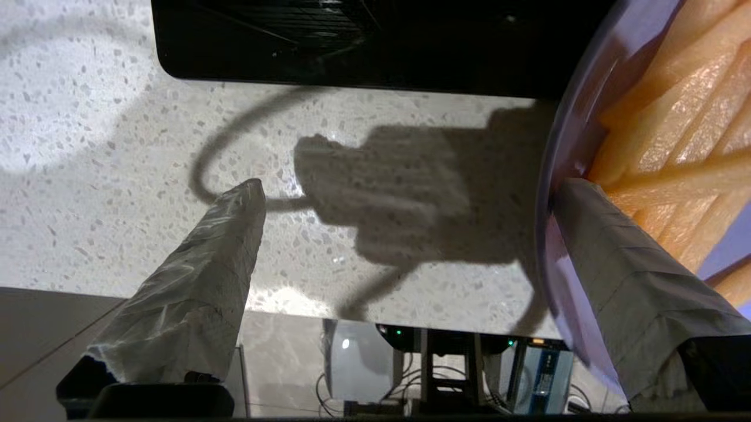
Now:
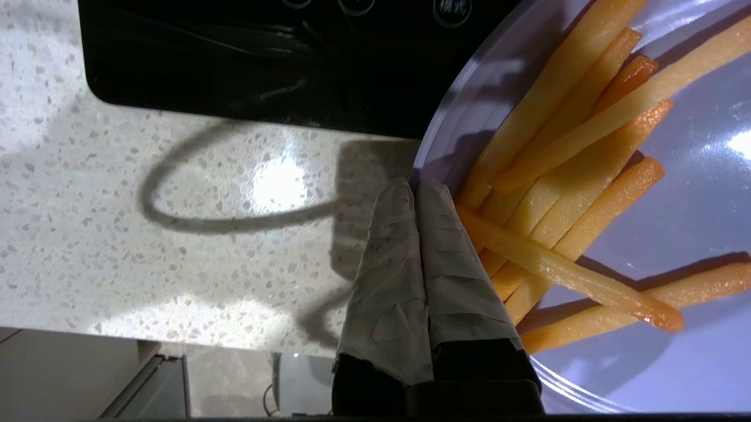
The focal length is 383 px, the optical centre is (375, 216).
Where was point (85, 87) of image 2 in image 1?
[157, 65]
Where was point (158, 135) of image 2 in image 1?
[221, 107]
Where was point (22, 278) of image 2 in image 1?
[108, 250]
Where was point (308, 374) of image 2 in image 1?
[359, 363]
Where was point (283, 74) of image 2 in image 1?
[339, 35]
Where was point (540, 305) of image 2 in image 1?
hidden
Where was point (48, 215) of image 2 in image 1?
[128, 189]
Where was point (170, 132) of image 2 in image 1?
[232, 103]
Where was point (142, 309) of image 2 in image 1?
hidden
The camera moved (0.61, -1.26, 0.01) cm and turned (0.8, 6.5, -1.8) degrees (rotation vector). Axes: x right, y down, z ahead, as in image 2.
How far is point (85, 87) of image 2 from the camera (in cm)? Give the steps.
Match in image 1: (157, 65)
Lens distortion: small
Without the rotation = (157, 65) rotated by (-0.8, -6.5, 1.8) degrees = (102, 52)
Disparity in y = 52 − 87 = -35 px
Pixels from centre = 52 − 216 = -164 px
Depth = (focal length × move down − pixels from centre × move ahead) ÷ disparity = (383 × (-1.26) − (-164) × 0.01) ÷ (-35) = (-482.58 − (-1.64)) ÷ (-35) = -480.94 ÷ (-35) = 13.7 cm
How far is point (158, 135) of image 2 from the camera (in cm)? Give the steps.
Match in image 1: (221, 107)
Lens distortion: small
Without the rotation = (221, 107) rotated by (-0.8, -6.5, 1.8) degrees = (172, 101)
Disparity in y = 101 − 135 = -34 px
Pixels from centre = 101 − 216 = -115 px
Depth = (focal length × move down − pixels from centre × move ahead) ÷ disparity = (383 × (-1.26) − (-115) × 0.01) ÷ (-34) = (-482.58 − (-1.15)) ÷ (-34) = -481.43 ÷ (-34) = 14.2 cm
